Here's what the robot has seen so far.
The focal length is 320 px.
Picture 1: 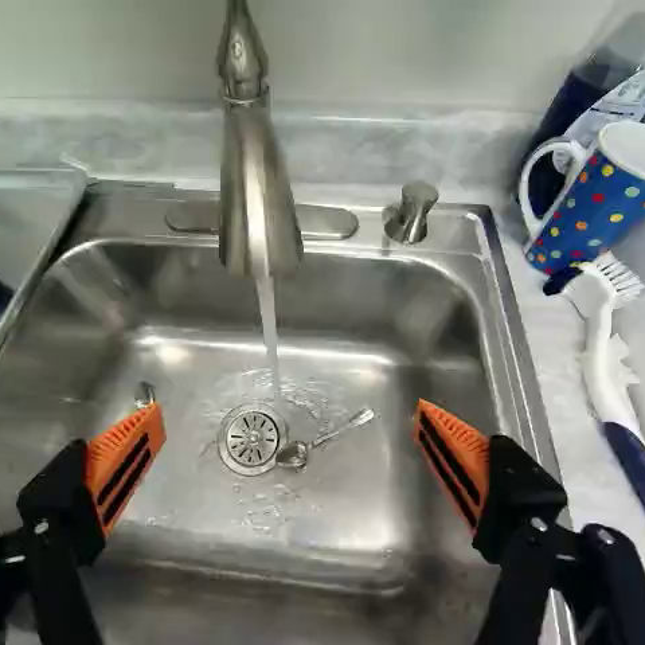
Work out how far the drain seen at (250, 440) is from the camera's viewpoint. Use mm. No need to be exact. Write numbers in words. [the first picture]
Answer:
five hundred fifteen millimetres
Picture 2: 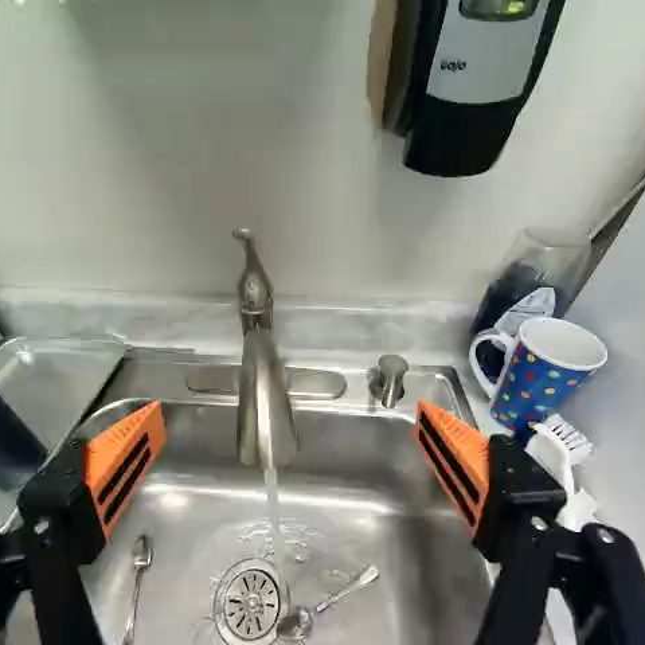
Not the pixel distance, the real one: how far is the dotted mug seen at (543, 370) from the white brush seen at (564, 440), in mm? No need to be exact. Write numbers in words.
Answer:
one hundred four millimetres
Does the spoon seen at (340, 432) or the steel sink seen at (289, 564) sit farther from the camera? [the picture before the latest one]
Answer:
the spoon
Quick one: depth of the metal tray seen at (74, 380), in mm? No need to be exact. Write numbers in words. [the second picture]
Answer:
five hundred thirty-eight millimetres
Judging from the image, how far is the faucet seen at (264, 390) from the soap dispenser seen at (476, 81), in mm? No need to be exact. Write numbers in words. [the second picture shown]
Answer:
three hundred six millimetres
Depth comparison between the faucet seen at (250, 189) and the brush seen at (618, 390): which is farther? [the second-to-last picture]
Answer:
the brush
